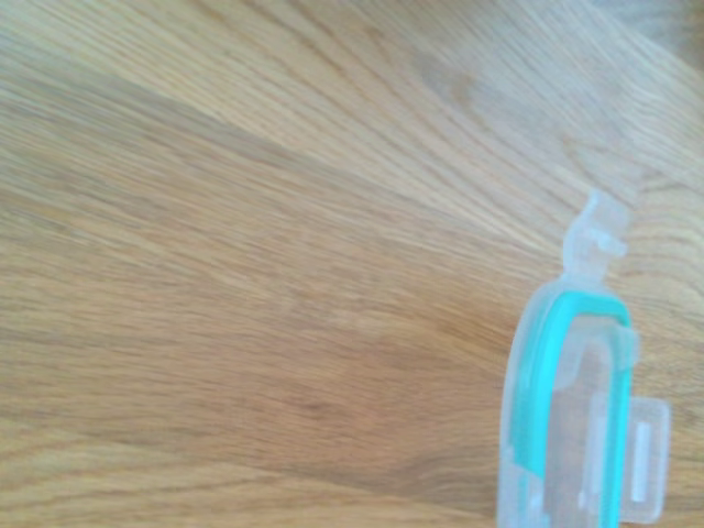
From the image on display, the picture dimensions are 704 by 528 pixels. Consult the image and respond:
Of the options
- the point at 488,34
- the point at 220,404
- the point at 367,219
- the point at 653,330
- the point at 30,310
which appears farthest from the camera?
the point at 653,330

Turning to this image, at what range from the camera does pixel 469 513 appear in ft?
0.780

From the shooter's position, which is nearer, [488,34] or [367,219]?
[367,219]

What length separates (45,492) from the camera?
18.5 centimetres

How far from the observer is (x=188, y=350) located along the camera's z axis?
7.90 inches

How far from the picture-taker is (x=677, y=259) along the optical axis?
0.922 ft

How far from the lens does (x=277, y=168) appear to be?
21.2 centimetres

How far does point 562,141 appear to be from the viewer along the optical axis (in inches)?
10.15

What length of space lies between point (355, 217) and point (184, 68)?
0.071 m

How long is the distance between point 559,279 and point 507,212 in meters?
0.034

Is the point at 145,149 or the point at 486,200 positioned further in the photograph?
the point at 486,200

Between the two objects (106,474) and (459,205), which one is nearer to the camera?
(106,474)

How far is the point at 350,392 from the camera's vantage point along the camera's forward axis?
0.725 ft

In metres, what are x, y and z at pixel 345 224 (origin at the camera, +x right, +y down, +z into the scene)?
(-0.005, -0.015, 0.221)

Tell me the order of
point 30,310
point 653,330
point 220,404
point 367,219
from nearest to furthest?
1. point 30,310
2. point 220,404
3. point 367,219
4. point 653,330

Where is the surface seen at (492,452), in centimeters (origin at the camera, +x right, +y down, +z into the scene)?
(4.8, 6.7, 24.2)

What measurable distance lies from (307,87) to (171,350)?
9.4 cm

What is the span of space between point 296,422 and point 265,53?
119mm

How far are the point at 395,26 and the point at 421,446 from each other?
0.479ft

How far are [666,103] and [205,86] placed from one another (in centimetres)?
19.3

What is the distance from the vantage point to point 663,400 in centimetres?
27.5

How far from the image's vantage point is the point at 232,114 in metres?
0.206

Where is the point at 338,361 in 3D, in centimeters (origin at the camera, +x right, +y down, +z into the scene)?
(-0.8, 3.1, 21.9)
